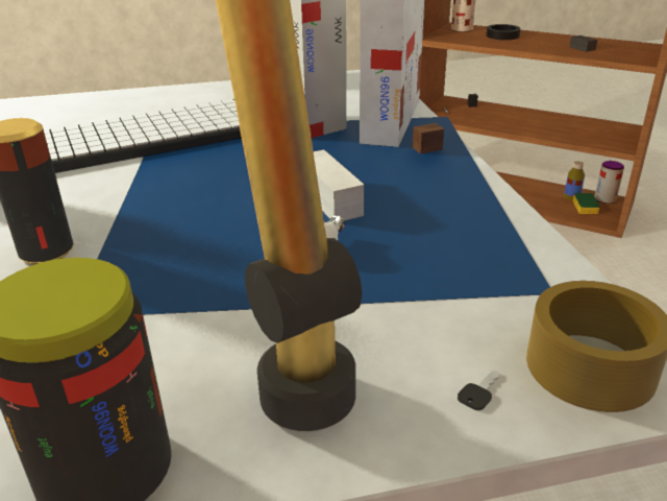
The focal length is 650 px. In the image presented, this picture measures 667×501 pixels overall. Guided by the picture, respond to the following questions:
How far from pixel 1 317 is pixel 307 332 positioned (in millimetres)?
178

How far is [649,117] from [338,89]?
46.24 inches

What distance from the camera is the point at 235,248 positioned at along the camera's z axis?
660mm

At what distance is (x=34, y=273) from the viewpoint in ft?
1.22

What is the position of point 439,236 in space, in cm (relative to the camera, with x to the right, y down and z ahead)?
(10.9, -1.5, 67.5)

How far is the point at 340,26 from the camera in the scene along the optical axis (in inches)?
33.67

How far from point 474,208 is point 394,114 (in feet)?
0.65

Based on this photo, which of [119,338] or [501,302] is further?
[501,302]

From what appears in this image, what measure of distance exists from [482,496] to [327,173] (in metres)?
0.39

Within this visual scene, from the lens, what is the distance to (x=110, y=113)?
3.311 ft

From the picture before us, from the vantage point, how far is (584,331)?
0.53 meters

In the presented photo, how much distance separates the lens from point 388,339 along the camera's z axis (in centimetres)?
53.7

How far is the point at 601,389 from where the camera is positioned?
455 mm

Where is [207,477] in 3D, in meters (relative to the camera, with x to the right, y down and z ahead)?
(-0.081, 0.146, 0.422)

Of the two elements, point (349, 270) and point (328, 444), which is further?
point (328, 444)

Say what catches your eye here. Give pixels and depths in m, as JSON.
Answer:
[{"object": "jar", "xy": [80, 383], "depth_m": 0.336}, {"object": "block", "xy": [338, 188], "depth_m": 0.688}, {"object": "keyboard", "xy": [142, 135], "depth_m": 0.882}, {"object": "key", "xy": [477, 392], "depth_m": 0.479}]

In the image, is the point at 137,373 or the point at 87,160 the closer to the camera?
the point at 137,373

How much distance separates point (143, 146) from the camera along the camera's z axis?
0.85 metres
